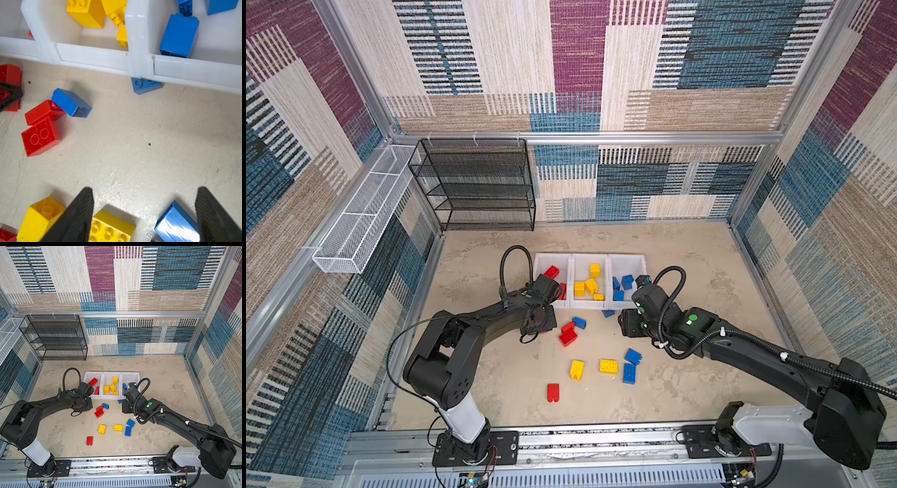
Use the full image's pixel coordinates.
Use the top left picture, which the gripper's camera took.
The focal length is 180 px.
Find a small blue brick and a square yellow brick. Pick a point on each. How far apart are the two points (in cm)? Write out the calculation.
Small blue brick: pixel (145, 84), depth ≈ 20.9 cm
Square yellow brick: pixel (111, 233), depth ≈ 19.3 cm
Gap across the image ≈ 15.5 cm
Depth gap = 20.9 − 19.3 = 1.6 cm
Distance = √(gap across the image² + depth gap²) = √(15.5² + 1.6²) = 15.6 cm
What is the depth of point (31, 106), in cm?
27.1
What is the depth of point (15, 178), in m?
0.261
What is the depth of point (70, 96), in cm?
22.4
